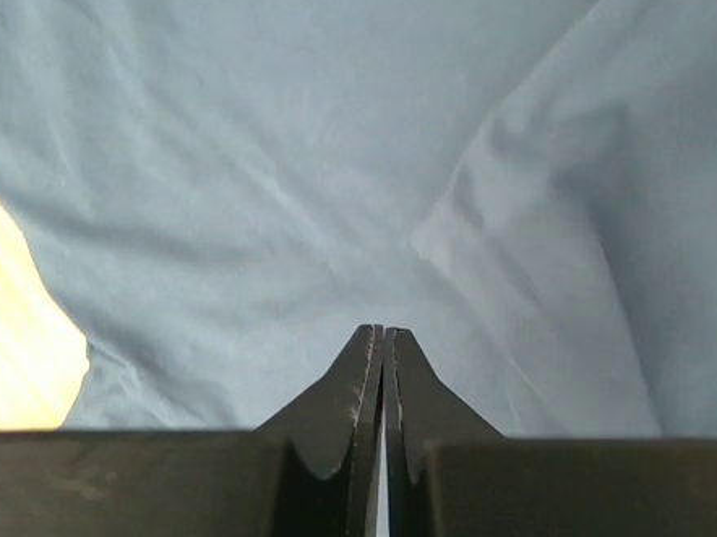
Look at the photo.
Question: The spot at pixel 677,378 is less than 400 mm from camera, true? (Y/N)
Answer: Y

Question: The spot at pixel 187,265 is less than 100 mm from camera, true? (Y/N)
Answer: N

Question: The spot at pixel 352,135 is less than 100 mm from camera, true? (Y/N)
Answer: N

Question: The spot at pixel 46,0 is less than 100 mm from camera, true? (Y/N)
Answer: N

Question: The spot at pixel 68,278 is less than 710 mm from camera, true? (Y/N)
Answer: Y

